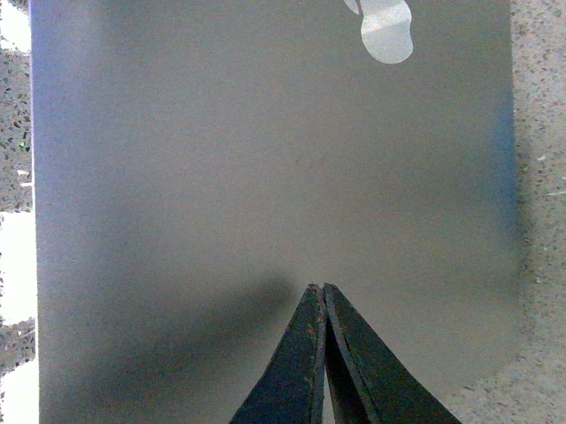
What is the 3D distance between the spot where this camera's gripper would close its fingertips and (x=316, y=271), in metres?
0.02

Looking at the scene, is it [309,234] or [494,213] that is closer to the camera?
[309,234]

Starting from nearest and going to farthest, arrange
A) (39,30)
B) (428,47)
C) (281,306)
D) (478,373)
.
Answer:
(39,30) → (281,306) → (428,47) → (478,373)

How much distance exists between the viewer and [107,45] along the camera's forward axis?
9.0 centimetres

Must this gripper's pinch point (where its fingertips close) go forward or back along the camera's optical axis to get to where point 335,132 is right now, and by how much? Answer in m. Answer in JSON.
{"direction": "forward", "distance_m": 0.021}

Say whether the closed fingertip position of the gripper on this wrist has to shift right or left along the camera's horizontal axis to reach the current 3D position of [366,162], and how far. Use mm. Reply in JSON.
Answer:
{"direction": "right", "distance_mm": 23}

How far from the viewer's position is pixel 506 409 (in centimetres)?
19.7

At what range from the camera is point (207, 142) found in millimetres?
101

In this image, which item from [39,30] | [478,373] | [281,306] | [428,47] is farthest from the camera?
[478,373]

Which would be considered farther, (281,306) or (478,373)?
(478,373)

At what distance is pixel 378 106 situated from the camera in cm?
13.6

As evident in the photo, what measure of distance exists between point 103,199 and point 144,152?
1.6cm

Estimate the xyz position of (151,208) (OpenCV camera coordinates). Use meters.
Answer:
(-0.035, -0.002, 0.093)

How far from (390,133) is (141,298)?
0.356 feet

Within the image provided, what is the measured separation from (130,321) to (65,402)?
0.02m

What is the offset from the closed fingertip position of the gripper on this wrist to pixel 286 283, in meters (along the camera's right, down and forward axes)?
(-0.007, -0.002, 0.010)

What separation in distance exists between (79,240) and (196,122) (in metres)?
0.04

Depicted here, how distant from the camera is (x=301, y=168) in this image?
0.376ft

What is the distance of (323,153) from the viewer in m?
0.12

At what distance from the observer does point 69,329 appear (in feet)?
0.28

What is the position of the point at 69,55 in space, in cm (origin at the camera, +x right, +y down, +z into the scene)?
(-5.3, -4.0, 8.6)

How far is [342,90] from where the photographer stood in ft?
0.41

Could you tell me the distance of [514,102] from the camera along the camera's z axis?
7.94 inches

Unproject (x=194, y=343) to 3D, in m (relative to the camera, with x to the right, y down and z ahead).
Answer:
(-0.025, 0.035, 0.096)

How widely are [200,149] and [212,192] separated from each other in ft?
0.04

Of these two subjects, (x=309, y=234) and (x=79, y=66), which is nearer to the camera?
(x=79, y=66)

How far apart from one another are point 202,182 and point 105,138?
27 mm
